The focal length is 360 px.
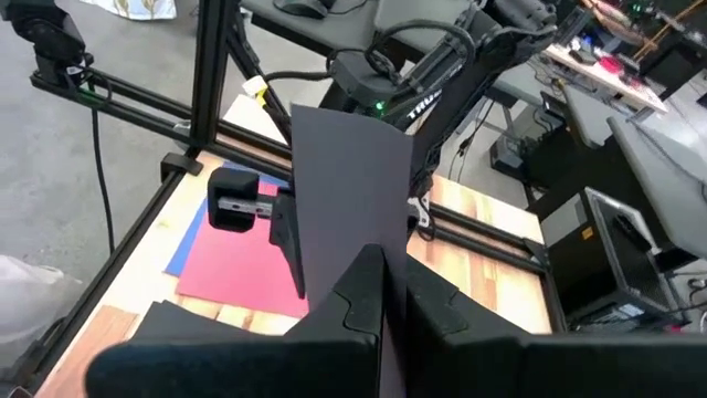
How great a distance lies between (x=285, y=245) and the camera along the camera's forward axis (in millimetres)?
321

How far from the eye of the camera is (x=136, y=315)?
441mm

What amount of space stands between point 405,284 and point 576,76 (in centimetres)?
261.7

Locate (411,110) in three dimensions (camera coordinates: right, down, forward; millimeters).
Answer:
(70, -103, 417)

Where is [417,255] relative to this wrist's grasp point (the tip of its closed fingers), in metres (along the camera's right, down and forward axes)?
(0.111, 0.087, 0.558)

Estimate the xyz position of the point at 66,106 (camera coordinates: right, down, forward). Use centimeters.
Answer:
(-121.2, -39.4, 151.2)

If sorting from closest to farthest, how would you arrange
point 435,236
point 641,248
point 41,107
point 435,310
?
point 435,310 < point 435,236 < point 641,248 < point 41,107

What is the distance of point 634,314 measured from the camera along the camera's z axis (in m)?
1.099

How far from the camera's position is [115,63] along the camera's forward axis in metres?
1.729

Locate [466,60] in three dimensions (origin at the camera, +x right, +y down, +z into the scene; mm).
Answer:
(130, -157, 404)

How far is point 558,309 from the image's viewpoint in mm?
698

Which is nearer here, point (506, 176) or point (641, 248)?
point (641, 248)

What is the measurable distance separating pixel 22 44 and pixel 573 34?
289.6 centimetres

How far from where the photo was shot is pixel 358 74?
33.9 cm

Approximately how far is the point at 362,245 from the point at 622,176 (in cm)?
108.8

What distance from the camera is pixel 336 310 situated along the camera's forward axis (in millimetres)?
65

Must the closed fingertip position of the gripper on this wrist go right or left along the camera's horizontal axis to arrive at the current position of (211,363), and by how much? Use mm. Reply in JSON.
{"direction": "left", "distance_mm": 24}

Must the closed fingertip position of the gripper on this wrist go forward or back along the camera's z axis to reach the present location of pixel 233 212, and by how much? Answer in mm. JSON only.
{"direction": "forward", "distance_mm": 222}

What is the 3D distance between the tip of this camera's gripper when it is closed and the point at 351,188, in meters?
0.025

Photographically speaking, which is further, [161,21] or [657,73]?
[657,73]

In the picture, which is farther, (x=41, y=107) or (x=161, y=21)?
(x=161, y=21)

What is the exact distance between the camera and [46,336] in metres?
0.387

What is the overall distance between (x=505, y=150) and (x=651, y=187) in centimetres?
166.7

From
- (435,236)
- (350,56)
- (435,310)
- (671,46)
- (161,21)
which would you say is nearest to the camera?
(435,310)

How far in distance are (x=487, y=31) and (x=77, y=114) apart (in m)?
1.732

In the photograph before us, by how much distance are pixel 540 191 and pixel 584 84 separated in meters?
0.701

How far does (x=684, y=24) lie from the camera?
3.283 m
